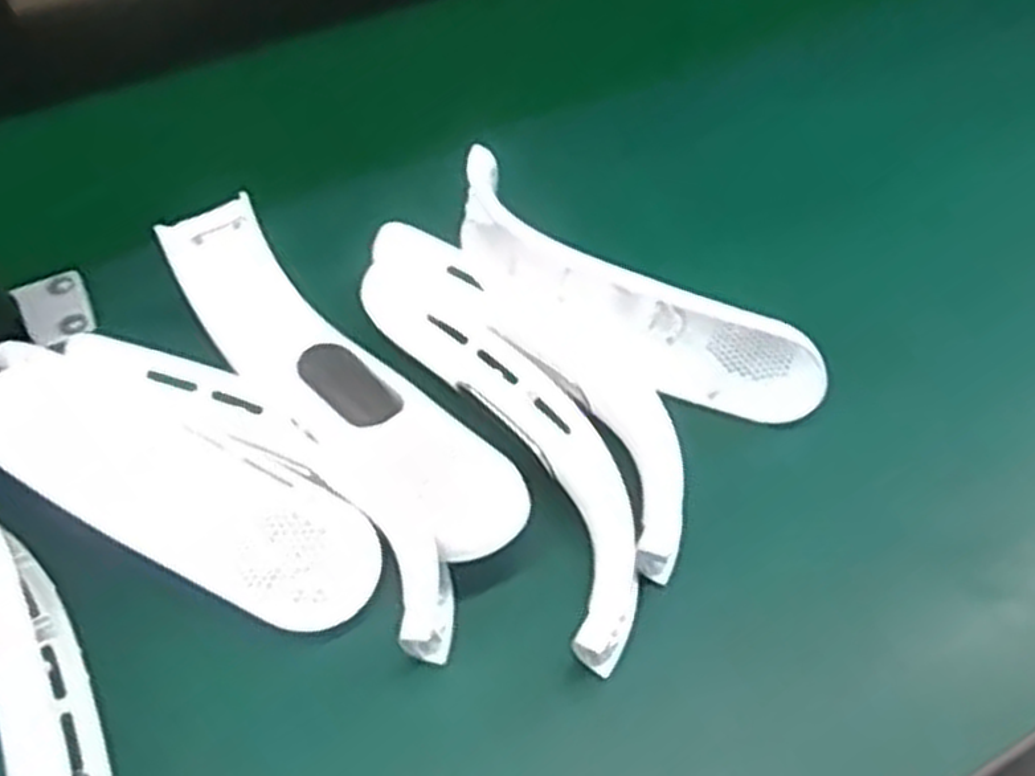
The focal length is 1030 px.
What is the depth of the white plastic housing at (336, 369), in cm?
41.6
